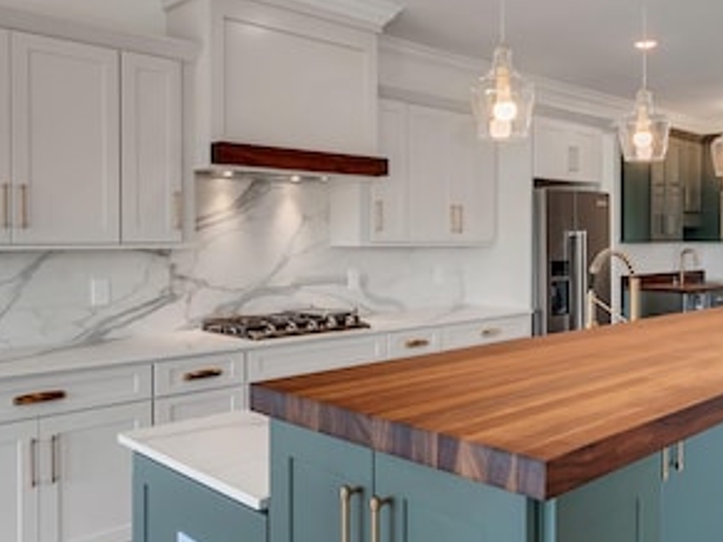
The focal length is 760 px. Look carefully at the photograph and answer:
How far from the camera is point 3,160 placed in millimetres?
2926

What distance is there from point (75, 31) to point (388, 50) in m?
2.09

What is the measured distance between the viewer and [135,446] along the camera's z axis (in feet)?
6.27

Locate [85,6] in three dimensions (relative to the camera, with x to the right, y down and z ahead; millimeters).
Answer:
(-1232, -1193, 3380)

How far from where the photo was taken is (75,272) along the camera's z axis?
11.2 ft

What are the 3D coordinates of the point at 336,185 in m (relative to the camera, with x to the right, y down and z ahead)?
(-0.14, -0.50, 4.33)

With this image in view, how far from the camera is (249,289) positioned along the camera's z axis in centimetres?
404

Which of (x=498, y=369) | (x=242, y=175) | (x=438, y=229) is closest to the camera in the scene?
(x=498, y=369)

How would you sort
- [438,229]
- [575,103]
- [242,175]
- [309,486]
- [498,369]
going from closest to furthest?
[309,486]
[498,369]
[242,175]
[438,229]
[575,103]

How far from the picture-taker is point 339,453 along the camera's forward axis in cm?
136

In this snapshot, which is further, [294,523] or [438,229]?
[438,229]

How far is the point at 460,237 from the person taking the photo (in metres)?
4.73

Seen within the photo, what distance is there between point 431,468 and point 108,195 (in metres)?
2.41

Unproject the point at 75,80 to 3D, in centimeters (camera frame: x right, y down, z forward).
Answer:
(-116, -78, 309)

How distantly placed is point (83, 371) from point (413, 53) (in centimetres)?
288

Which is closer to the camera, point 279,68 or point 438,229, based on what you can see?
point 279,68

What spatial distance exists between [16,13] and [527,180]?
10.5 feet

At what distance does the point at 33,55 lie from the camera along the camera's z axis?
2975 millimetres

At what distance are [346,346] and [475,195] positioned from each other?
5.22 ft

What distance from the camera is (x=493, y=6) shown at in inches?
154

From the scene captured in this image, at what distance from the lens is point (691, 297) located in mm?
6417

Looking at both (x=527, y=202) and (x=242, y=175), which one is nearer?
(x=242, y=175)

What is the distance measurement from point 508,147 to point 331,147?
1.67 m
